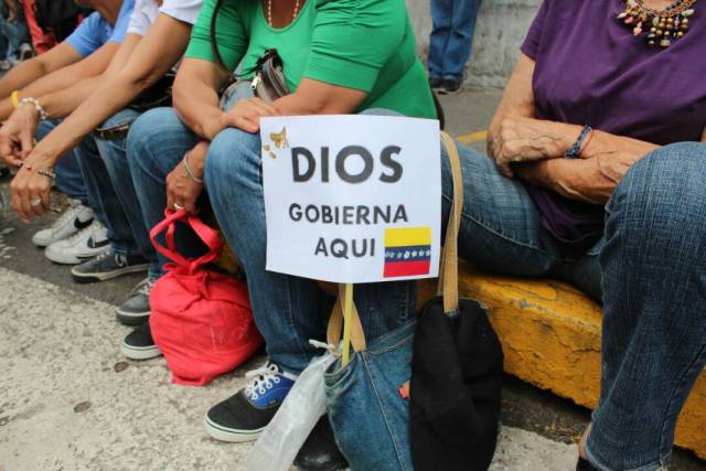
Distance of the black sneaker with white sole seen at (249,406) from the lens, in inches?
Approx. 71.7 in
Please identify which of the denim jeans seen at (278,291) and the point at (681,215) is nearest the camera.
The point at (681,215)
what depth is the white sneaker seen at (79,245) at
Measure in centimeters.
Approx. 263.2 cm
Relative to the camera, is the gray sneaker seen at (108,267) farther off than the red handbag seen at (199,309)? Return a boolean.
True
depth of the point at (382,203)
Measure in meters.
Approx. 1.571 m
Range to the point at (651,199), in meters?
Approx. 1.393 m
